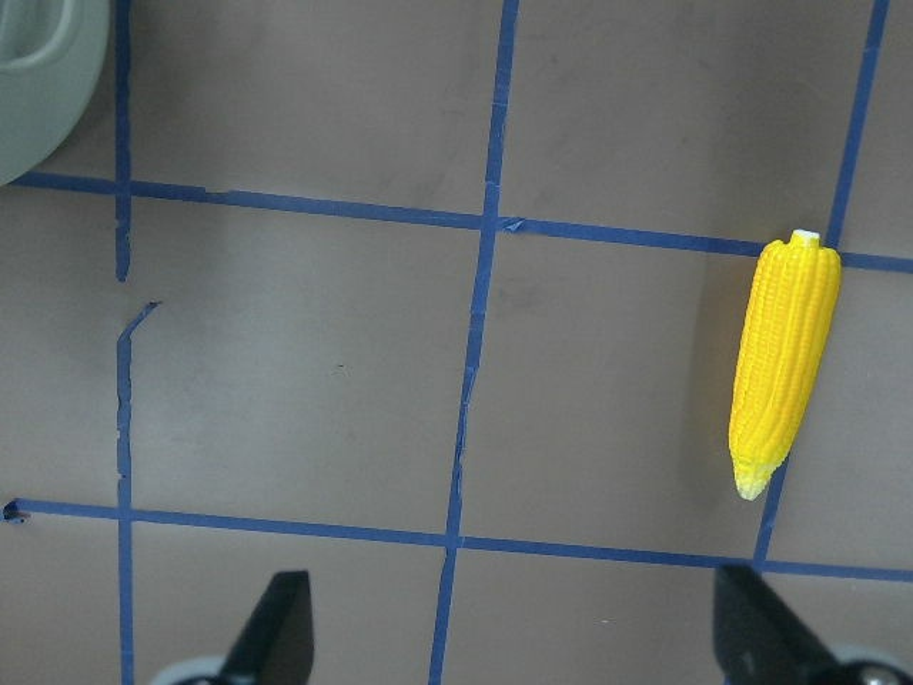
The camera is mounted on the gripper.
Length of the bright yellow tapered corn cob (longest side) in cm? Reply in plain English.
Answer: Approximately 18.6cm.
